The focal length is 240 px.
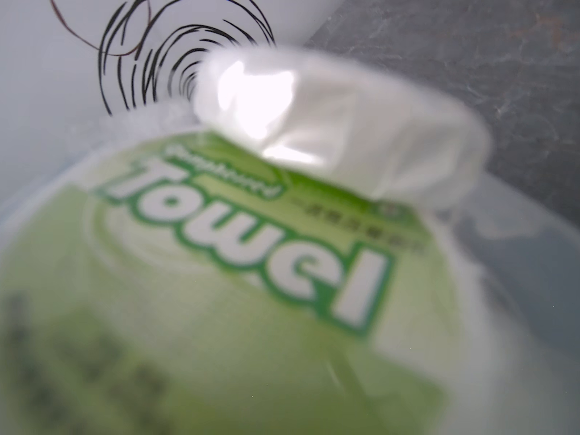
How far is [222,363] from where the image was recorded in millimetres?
61

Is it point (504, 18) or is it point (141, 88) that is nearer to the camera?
point (504, 18)

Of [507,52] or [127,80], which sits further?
[127,80]

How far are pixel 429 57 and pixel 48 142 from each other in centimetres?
54.7

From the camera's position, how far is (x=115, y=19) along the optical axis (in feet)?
1.04

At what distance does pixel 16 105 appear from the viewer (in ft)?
1.04

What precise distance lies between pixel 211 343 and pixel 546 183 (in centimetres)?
21.7

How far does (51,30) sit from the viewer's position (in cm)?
29.4

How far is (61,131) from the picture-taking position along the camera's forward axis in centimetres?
36.1

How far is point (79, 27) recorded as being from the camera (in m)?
0.30

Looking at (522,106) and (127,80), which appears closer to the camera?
(522,106)

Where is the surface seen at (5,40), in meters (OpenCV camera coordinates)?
(-0.371, -0.216, 0.279)

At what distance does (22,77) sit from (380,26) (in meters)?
0.49

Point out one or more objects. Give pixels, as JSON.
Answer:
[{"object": "white wrapped round", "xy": [340, 124]}]

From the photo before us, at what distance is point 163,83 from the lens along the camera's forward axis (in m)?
0.39

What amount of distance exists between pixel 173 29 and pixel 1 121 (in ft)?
0.95

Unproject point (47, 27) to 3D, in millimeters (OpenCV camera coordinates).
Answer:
(-324, -237, 292)

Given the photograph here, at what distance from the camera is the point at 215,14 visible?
37.0 cm
